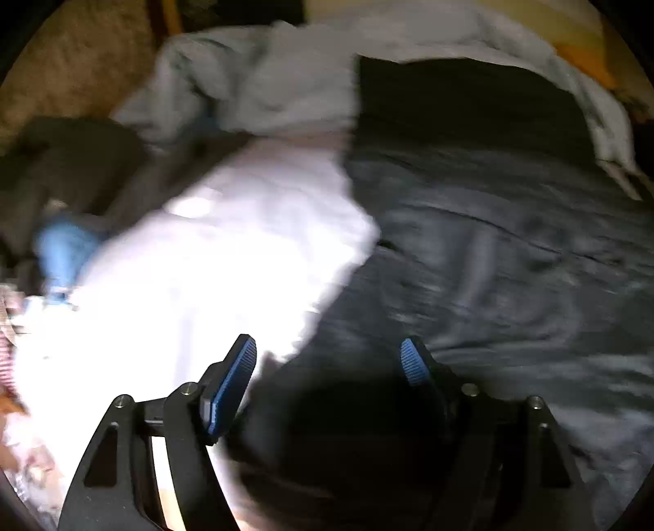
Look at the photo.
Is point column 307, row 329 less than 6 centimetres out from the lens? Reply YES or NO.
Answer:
NO
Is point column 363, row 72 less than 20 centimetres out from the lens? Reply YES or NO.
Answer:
NO
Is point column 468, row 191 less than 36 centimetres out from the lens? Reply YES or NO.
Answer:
YES
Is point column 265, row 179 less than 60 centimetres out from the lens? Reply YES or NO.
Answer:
YES
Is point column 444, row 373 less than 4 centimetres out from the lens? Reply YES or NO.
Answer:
NO
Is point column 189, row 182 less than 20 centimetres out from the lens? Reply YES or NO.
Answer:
NO
